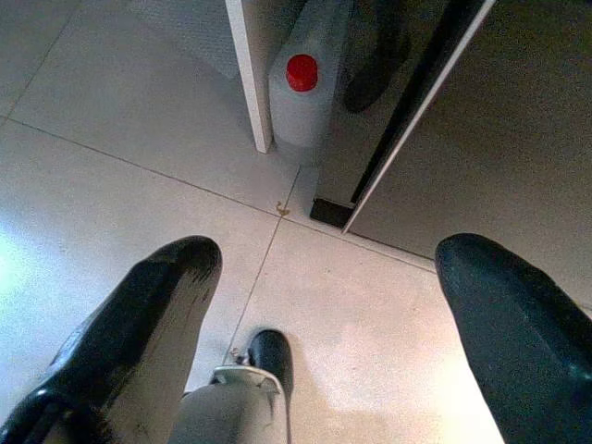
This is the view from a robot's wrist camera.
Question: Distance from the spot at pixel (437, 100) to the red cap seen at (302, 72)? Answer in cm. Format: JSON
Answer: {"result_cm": 27.2}

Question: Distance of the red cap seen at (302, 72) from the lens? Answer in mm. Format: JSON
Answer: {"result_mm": 468}

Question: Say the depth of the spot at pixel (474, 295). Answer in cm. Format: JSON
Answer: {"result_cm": 8.4}

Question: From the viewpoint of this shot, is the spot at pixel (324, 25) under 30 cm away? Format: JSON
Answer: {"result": false}

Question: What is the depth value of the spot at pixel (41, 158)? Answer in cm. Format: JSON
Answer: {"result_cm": 68.9}

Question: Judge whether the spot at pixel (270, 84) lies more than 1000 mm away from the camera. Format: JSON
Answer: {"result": false}

